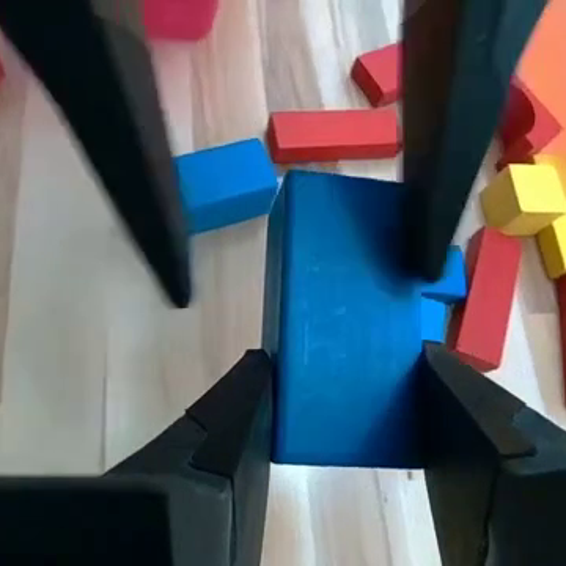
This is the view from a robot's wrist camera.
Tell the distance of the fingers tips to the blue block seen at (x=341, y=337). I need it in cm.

1.2cm

